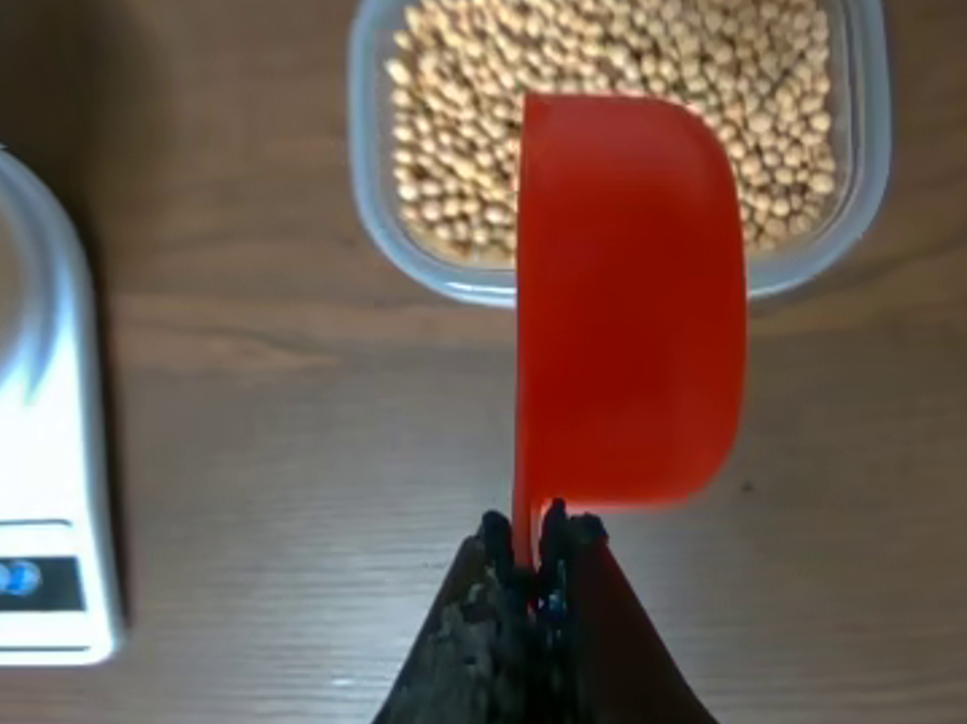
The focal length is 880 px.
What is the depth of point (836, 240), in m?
0.255
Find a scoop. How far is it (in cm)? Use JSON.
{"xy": [631, 283], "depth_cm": 9.5}
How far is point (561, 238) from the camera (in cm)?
9.5
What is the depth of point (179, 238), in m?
0.358
